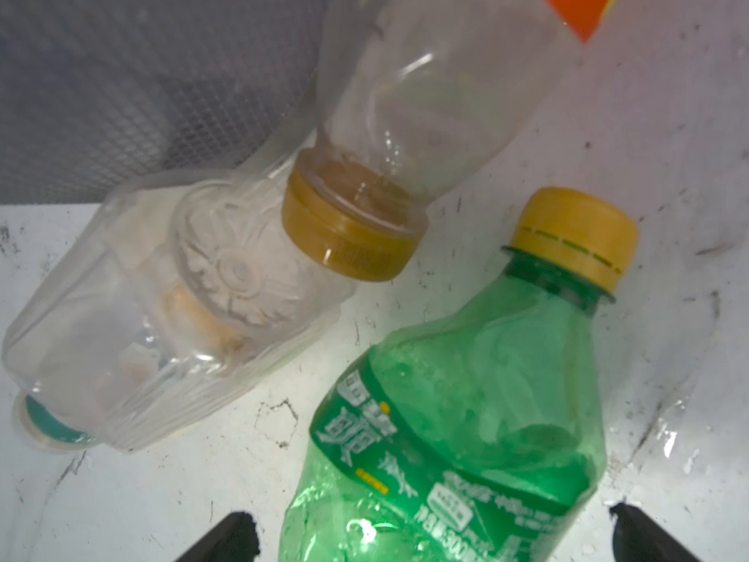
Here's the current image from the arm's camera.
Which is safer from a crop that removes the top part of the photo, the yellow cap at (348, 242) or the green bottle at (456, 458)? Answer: the green bottle
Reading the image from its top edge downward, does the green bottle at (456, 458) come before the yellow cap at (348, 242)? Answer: no
